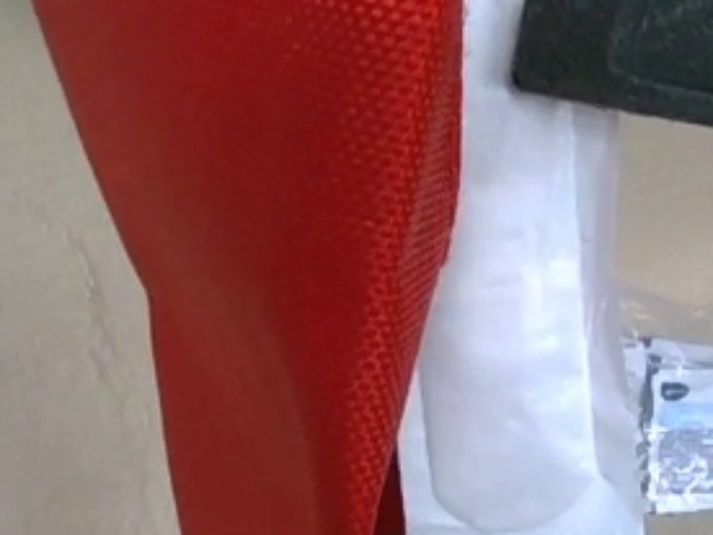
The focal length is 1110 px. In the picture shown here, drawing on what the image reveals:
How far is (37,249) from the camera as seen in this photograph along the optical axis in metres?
0.307

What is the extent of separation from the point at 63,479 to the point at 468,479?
7.55 inches

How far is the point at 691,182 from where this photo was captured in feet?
1.254

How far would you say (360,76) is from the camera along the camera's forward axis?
0.099 m

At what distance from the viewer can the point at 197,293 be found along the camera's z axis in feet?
0.446

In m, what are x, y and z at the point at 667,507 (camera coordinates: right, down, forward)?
(0.104, 0.080, 0.358)

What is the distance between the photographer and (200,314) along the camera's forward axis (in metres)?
0.141

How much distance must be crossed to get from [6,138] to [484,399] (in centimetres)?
20.5

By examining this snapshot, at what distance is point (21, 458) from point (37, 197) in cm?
7.1

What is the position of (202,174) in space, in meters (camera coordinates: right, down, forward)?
(-0.016, -0.010, 0.121)

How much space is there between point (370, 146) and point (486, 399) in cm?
5.1

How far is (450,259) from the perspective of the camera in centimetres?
13.8

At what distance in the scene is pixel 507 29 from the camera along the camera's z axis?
0.440 feet

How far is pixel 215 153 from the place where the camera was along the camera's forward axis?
0.118 metres

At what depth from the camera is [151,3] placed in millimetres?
122

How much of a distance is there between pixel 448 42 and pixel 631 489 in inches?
2.89

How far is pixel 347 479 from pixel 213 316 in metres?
0.036

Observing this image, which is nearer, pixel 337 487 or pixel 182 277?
pixel 337 487

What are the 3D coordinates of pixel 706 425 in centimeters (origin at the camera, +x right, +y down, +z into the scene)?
(11.8, 5.3, 36.4)
